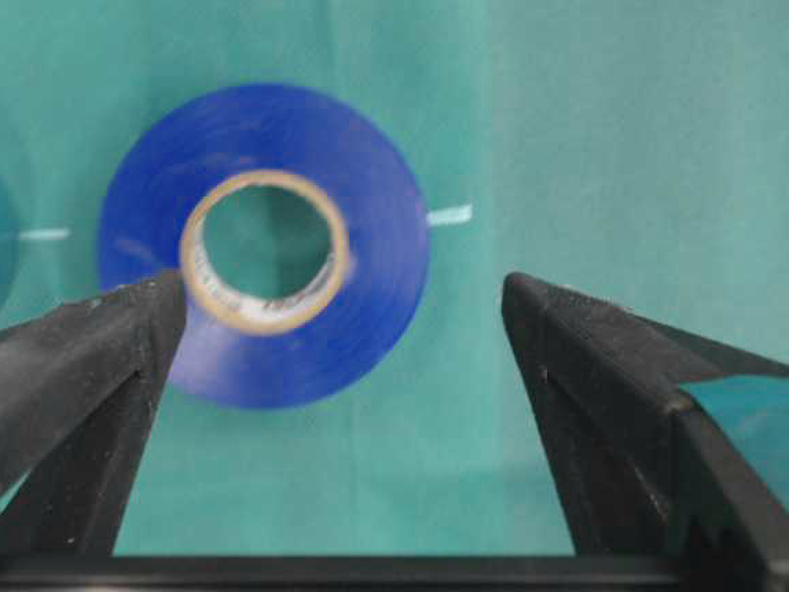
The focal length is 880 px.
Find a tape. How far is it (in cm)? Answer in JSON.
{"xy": [253, 352], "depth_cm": 20.4}
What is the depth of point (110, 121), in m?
0.21
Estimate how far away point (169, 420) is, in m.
0.23
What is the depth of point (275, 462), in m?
0.23
